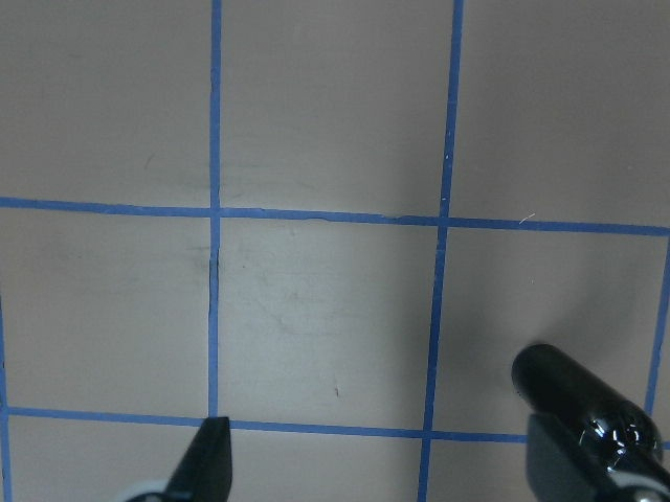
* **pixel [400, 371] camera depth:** 53.0 cm
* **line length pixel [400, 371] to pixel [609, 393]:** 20.5 cm
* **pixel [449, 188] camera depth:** 50.1 cm
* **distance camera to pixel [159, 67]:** 49.1 cm
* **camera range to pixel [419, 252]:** 51.1 cm
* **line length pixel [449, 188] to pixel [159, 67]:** 32.1 cm
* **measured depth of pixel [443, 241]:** 50.9 cm
